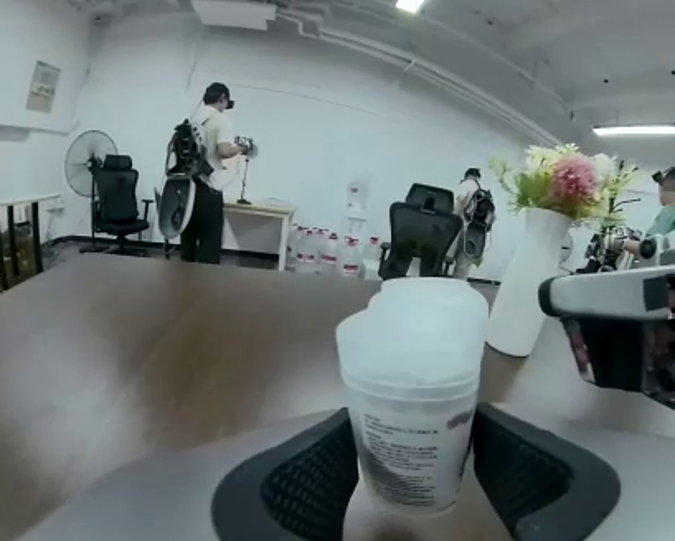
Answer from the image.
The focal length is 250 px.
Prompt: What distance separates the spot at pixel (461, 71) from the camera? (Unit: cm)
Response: I'd estimate 265.0 centimeters.

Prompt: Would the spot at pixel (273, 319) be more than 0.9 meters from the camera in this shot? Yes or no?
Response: no

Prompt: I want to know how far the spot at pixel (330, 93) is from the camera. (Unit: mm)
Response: 2765 millimeters.

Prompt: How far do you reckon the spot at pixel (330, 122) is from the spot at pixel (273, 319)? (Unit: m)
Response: About 3.095 meters apart.

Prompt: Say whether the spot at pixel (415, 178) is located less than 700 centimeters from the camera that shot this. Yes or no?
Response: yes

